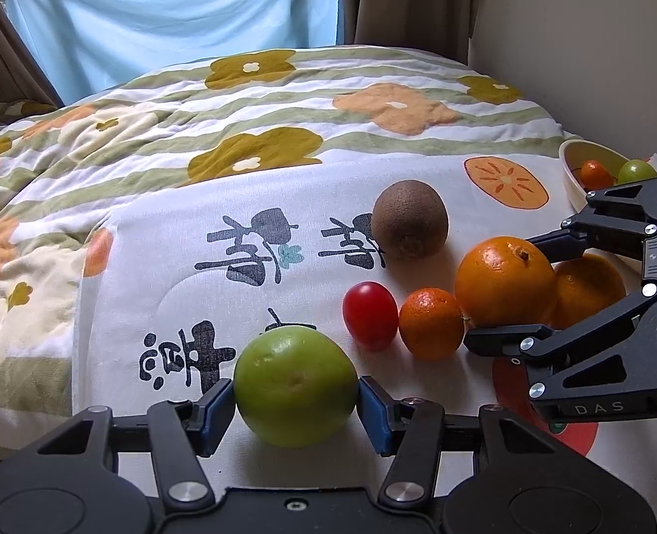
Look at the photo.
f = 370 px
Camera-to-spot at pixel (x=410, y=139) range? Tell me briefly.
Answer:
About 70.0 centimeters.
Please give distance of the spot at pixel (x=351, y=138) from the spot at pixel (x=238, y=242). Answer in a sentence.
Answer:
They're about 49.7 centimeters apart.
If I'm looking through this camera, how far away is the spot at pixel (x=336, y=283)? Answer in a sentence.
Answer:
That's 21.9 centimeters.
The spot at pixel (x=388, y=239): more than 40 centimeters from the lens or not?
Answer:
No.
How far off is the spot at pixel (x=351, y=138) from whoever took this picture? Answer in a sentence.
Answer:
The camera is 67.0 centimeters from the spot at pixel (x=351, y=138).
